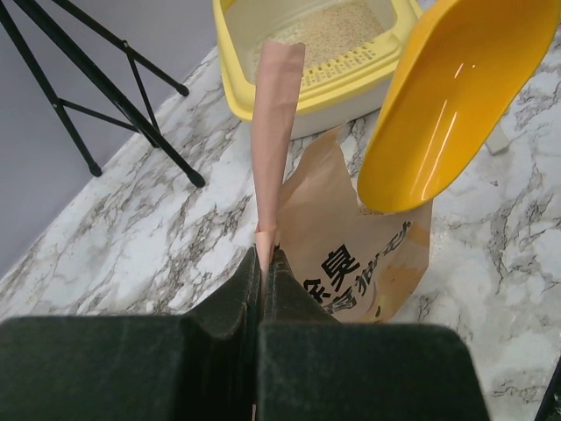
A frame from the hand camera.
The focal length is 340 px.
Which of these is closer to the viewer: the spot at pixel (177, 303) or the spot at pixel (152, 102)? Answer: the spot at pixel (177, 303)
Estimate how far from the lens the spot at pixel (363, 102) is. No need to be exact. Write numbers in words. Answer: forty-five centimetres
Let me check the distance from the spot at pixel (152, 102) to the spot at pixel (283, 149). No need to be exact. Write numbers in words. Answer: sixty-three centimetres
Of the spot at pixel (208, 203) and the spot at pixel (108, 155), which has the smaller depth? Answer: the spot at pixel (208, 203)
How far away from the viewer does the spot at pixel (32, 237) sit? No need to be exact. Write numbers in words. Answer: sixty centimetres
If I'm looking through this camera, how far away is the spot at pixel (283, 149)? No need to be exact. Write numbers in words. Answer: twelve centimetres
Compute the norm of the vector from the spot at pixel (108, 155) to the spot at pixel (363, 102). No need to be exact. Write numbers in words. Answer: forty-eight centimetres
